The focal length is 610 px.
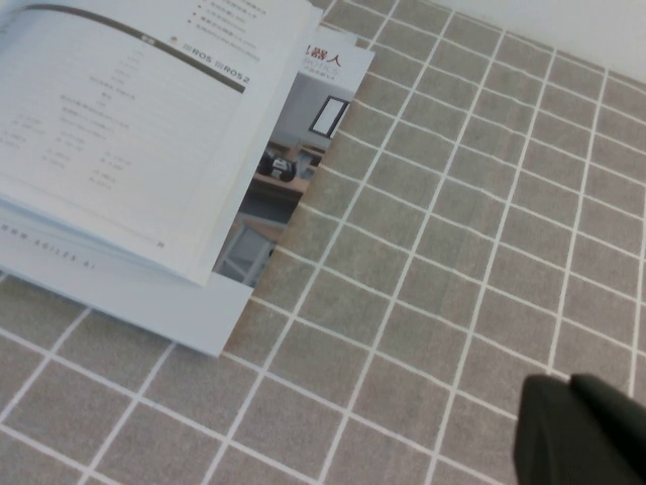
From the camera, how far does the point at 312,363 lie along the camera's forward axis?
1.061 ft

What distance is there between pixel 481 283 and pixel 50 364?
0.807 ft

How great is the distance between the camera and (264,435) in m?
0.296

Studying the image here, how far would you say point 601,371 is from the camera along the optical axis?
358 mm

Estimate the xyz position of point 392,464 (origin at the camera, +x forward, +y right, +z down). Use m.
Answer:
(0.301, 0.035, 0.102)

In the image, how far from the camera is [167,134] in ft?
1.161

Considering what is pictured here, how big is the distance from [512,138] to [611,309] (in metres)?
0.152

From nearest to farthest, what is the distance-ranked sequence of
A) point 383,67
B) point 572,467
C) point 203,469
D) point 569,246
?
point 572,467 < point 203,469 < point 569,246 < point 383,67

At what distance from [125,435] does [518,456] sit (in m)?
0.214

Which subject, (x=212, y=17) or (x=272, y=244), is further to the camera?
(x=212, y=17)

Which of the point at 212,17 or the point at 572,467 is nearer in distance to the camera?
the point at 572,467

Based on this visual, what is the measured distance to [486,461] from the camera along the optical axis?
12.28 inches

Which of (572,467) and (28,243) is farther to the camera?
(28,243)

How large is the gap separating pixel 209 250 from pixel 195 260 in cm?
1.1

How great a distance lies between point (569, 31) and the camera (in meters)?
0.542

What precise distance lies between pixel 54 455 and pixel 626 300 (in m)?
0.341

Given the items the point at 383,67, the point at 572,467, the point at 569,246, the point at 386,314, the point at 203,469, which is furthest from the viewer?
the point at 383,67

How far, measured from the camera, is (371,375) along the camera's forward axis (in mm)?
326

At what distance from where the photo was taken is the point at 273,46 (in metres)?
0.441

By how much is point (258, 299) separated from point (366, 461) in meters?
0.103

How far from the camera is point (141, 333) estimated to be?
313 millimetres

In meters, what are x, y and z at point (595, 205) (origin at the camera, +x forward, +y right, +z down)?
(0.442, 0.196, -0.036)

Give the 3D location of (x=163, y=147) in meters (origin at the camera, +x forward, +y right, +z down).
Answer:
(0.348, -0.089, -0.062)
